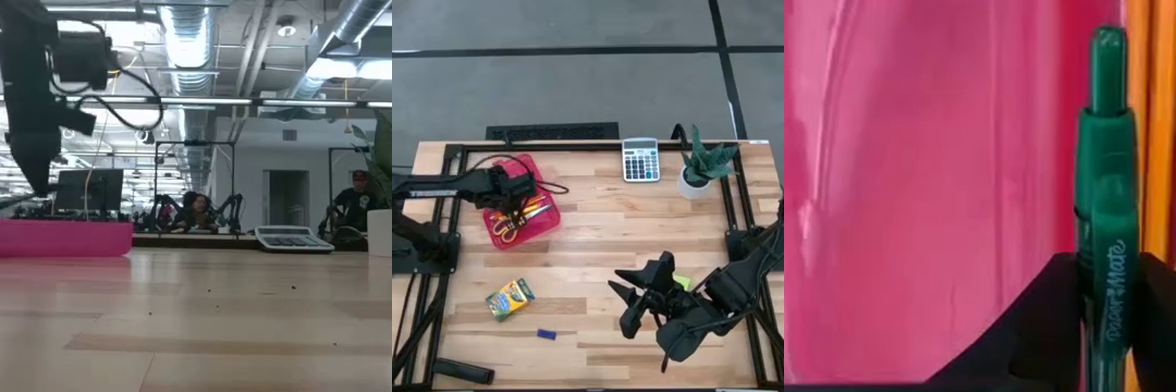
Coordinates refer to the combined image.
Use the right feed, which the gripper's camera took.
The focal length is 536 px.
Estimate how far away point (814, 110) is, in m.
0.217
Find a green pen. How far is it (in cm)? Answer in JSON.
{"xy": [1107, 239], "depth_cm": 8.7}
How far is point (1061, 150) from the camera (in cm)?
18.2
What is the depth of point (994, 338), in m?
0.069
